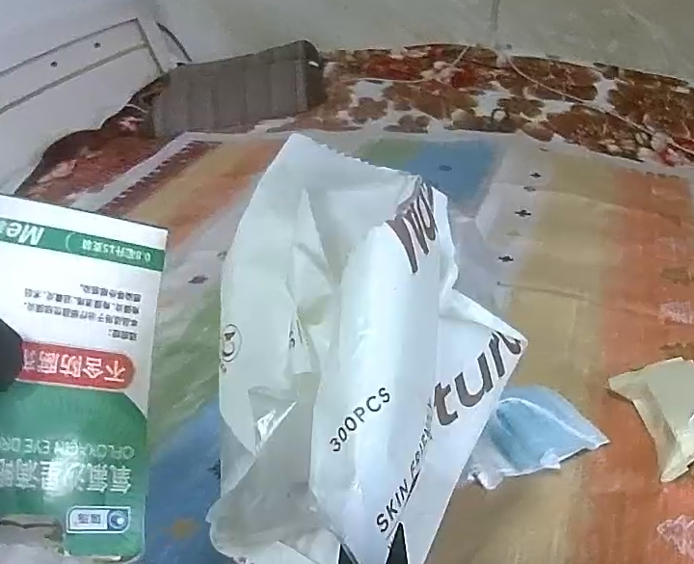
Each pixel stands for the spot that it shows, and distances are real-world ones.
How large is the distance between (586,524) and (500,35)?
1.11 m

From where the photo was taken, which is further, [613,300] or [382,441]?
[613,300]

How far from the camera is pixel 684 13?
0.96 meters

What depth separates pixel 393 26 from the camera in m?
1.28

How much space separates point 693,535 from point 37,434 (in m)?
0.38

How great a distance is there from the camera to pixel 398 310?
0.372 ft

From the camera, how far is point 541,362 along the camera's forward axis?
48.9 cm

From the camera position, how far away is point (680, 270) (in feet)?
1.94

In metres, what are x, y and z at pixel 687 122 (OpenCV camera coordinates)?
(0.605, -0.318, 0.928)

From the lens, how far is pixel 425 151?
93.8cm

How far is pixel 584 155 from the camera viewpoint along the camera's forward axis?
876mm

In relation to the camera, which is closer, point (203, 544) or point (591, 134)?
point (203, 544)

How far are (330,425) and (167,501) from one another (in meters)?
0.35

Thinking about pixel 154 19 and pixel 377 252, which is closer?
pixel 377 252

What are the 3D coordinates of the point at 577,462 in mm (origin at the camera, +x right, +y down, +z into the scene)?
(168, 126, 392)

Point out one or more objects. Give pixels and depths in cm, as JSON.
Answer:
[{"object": "pale yellow wrapper", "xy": [678, 406], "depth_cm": 36.5}, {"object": "crumpled white plastic bag", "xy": [364, 358], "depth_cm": 10.9}, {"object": "blue face mask", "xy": [543, 440], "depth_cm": 39.7}]

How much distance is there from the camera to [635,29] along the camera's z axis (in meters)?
1.03

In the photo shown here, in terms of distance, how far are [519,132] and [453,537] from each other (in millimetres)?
776
